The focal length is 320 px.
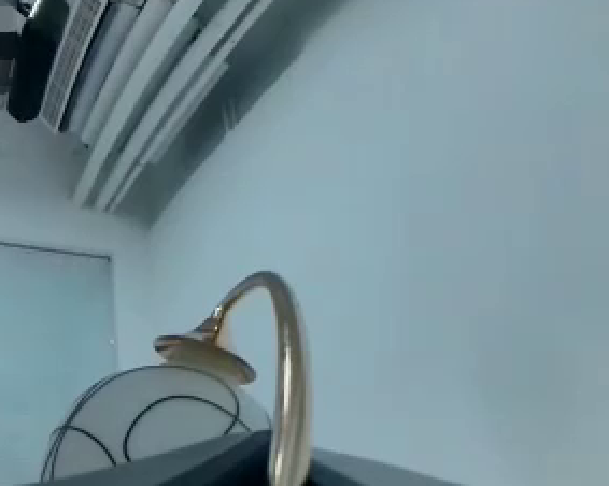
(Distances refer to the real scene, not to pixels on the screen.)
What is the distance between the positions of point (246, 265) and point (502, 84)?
1202 mm

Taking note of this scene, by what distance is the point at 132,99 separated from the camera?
1.59 meters

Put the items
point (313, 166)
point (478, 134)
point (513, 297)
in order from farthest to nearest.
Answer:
point (313, 166), point (478, 134), point (513, 297)

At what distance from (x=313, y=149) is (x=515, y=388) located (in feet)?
3.56

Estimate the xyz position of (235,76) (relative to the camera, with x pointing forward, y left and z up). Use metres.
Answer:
(1.868, 0.403, 1.025)

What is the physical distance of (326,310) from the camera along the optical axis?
1130mm

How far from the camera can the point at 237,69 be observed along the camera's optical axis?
1.85 m

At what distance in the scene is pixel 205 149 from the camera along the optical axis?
1.99 metres

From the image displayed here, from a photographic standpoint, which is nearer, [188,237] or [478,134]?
[478,134]

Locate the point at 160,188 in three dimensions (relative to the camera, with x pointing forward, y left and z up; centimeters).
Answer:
(237.8, 111.0, 44.4)

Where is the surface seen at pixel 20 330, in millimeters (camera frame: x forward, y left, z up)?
(1481, 1691, -487)

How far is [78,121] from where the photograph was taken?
1.74 metres

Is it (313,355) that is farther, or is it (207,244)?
(207,244)

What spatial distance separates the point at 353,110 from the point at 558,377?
3.533 feet

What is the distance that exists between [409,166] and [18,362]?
2218 mm

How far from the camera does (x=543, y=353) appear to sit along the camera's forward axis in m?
0.67

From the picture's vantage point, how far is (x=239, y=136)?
173.5 cm

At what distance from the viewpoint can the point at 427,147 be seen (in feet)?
3.23

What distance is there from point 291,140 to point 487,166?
843 mm

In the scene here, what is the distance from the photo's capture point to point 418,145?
1.01 metres

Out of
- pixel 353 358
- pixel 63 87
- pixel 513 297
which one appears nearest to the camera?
pixel 513 297

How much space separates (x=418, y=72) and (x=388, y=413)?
111.9 cm

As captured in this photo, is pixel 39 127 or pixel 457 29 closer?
pixel 457 29
